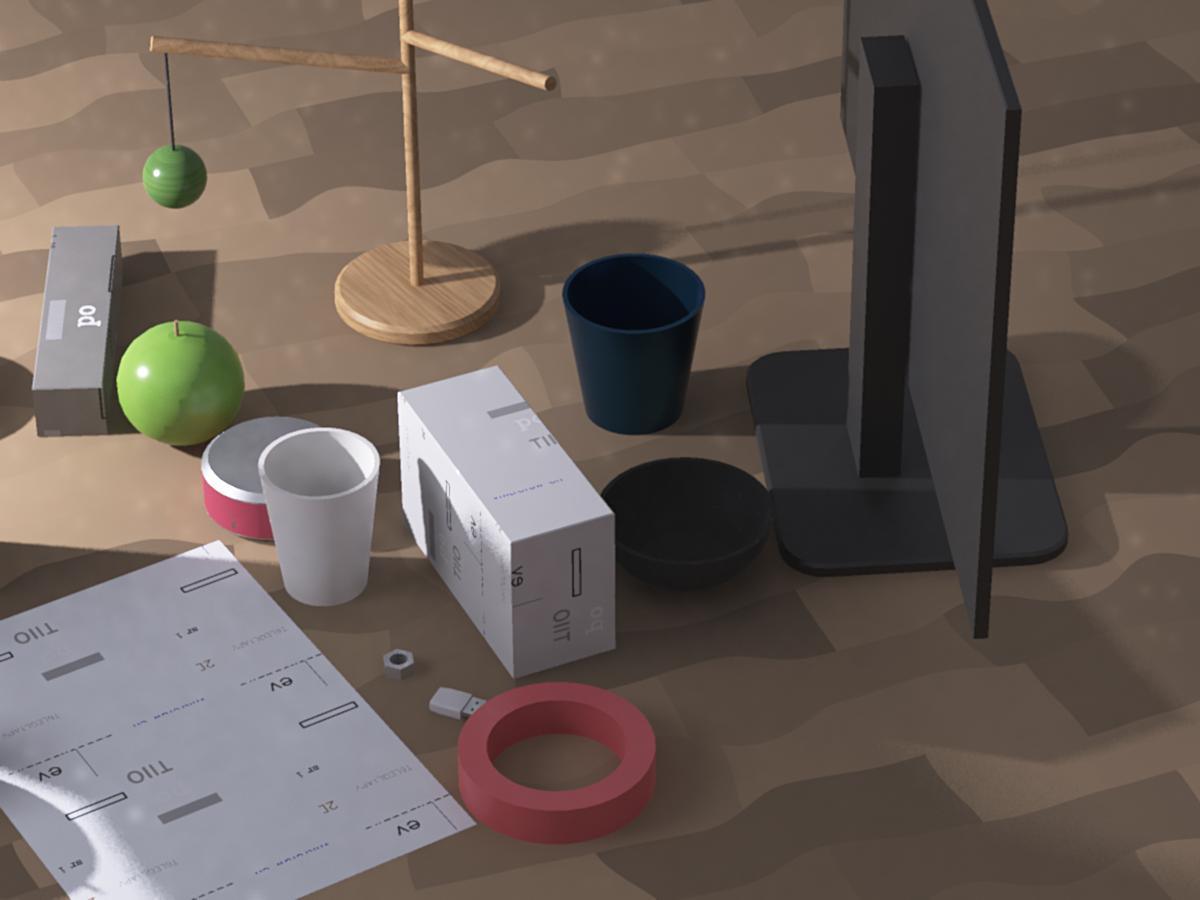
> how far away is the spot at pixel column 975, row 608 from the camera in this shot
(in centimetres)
216
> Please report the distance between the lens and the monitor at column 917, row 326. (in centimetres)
231
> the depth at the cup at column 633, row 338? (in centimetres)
240
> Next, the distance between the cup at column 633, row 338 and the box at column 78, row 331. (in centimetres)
35
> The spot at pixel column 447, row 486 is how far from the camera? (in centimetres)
229
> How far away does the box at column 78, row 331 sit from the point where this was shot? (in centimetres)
248
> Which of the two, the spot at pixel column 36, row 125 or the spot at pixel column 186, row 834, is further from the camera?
spot at pixel column 36, row 125
